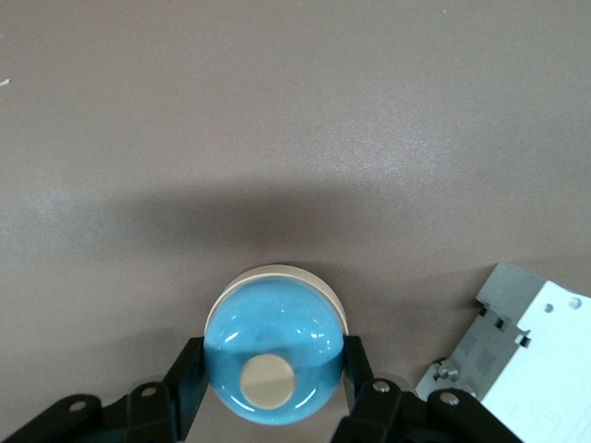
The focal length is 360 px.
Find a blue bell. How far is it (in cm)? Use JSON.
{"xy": [272, 355], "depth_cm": 12.6}
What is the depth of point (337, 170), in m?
0.162
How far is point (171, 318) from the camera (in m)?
0.172
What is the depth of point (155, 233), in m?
0.169
